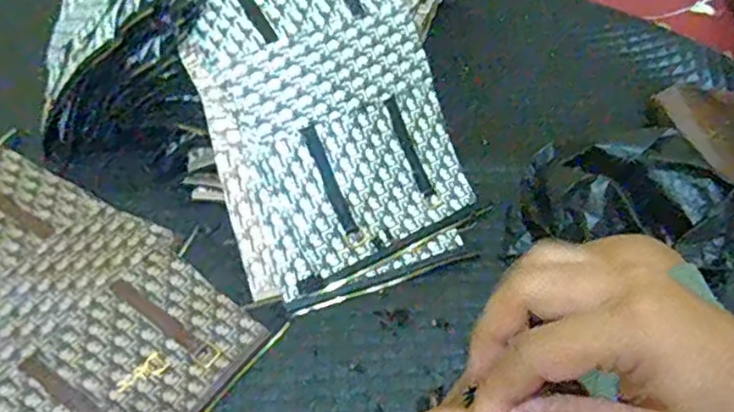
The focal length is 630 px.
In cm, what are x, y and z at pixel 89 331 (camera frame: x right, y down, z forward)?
(-27.5, 12.6, 66.9)

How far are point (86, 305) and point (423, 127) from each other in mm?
415

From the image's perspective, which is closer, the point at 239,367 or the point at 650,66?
the point at 239,367

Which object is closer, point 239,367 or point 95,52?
point 239,367

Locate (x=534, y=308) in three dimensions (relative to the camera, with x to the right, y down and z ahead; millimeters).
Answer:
(69, 42, 250)

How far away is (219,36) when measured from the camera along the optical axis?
0.712 metres

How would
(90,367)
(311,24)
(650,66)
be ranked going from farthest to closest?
(650,66), (311,24), (90,367)

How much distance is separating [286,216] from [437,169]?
0.197 m

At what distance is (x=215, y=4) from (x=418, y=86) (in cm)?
24.7

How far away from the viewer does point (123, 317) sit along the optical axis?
2.234 feet

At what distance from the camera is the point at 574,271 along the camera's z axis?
24.8cm

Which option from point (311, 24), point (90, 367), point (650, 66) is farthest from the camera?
point (650, 66)

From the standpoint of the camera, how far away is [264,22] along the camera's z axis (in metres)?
0.712

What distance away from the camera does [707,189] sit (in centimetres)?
65.4

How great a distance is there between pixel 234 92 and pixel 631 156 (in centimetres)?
44.6

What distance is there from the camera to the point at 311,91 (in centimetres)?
69.8

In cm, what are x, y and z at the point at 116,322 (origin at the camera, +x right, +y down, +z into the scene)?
(-25.2, 11.9, 67.7)

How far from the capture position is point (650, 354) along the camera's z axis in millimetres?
213

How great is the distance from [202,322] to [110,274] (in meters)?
0.115

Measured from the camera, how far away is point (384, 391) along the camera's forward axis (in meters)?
0.650

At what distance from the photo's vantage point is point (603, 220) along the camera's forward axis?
619 millimetres

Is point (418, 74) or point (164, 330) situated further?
point (418, 74)

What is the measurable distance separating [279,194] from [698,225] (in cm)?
45.8
